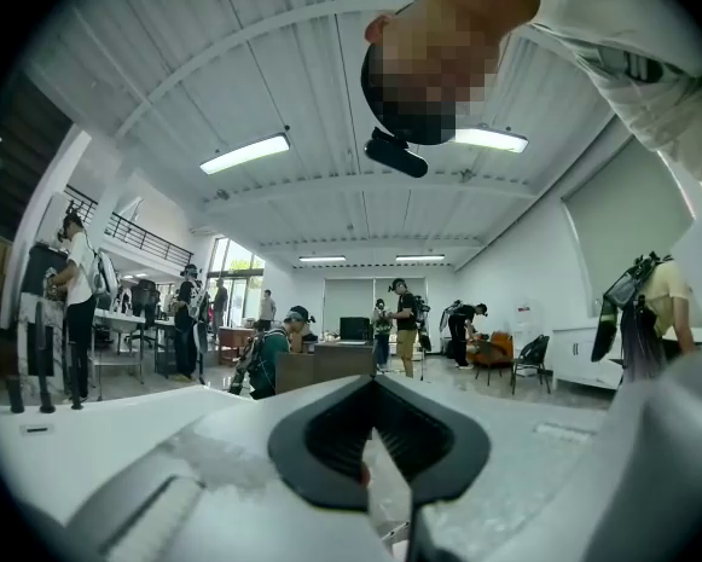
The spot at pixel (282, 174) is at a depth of 225.2 centimeters.
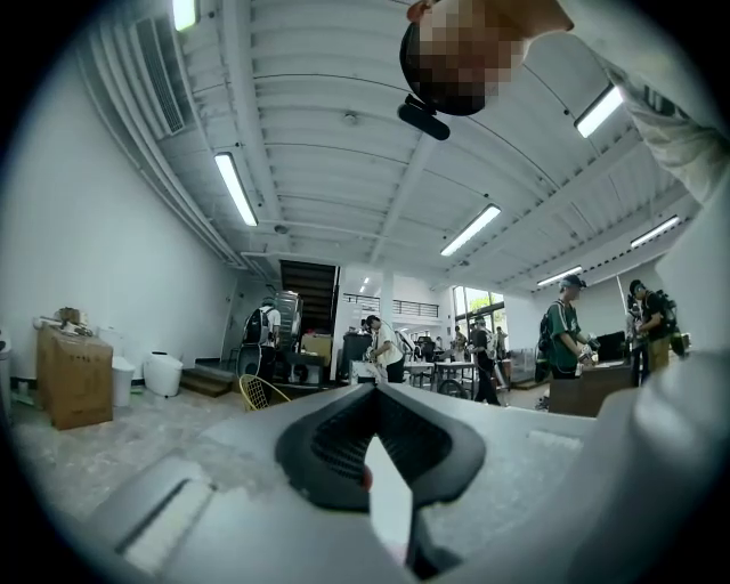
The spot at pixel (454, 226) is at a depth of 242.5 centimeters.
